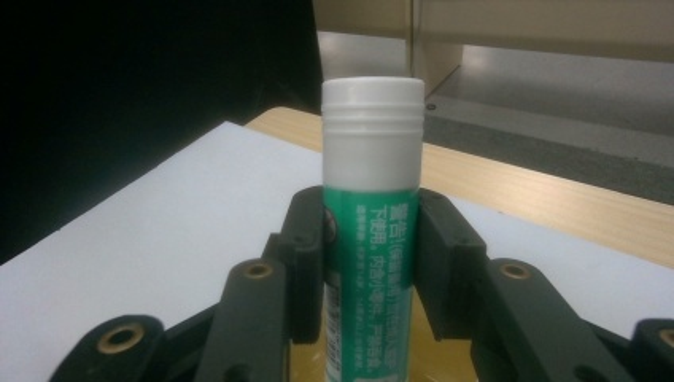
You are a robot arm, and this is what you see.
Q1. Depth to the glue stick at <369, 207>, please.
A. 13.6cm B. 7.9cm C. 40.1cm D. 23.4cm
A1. B.

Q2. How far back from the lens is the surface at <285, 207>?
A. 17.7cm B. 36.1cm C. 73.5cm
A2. B.

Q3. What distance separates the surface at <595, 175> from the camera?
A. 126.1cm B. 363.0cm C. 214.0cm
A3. A.

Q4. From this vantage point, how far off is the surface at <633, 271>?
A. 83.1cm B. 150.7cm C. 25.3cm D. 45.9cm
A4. C.

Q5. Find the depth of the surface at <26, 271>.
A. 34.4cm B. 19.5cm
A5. A.

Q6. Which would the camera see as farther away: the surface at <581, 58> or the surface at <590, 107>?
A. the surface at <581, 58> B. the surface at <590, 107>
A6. A.

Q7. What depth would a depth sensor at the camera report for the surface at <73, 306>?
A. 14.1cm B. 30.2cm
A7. B.

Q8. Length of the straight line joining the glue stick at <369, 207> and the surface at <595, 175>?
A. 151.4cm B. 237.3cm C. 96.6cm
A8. A.

